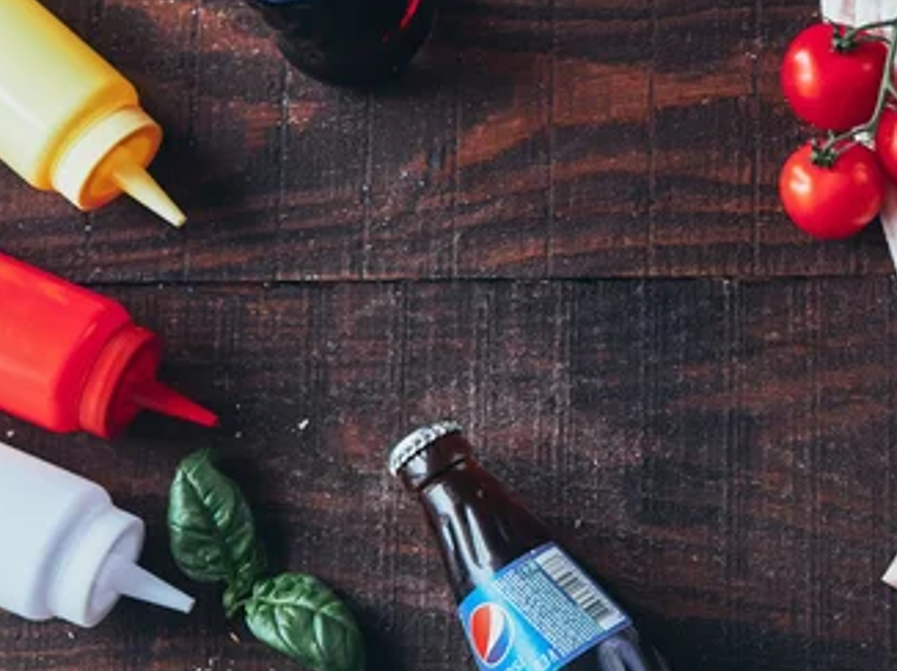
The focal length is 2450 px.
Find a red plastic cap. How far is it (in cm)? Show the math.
Position in the image: (130, 386)
Edge pixels: (86, 380), (213, 413)
Span in the image = √((213 − 86)² + (413 − 380)²) = 131 px
True span ≈ 4.6 cm
Depth = focal length × true span ÷ span in the image = 2450 × 4.6 ÷ 131 = 86.0 cm
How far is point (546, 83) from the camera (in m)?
0.907
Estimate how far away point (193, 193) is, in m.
0.907
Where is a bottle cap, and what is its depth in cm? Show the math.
Position in the image: (105, 573)
Edge pixels: (50, 581), (185, 595)
Span in the image = √((185 − 50)² + (595 − 581)²) = 136 px
True span ≈ 4.8 cm
Depth = focal length × true span ÷ span in the image = 2450 × 4.8 ÷ 136 = 86.5 cm
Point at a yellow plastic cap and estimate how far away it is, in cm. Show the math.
Position in the image: (116, 163)
Edge pixels: (64, 149), (185, 218)
Span in the image = √((185 − 64)² + (218 − 149)²) = 139 px
True span ≈ 5.0 cm
Depth = focal length × true span ÷ span in the image = 2450 × 5.0 ÷ 139 = 88.1 cm
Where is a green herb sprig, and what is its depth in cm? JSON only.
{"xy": [249, 581], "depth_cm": 87.7}
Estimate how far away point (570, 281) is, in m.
0.899
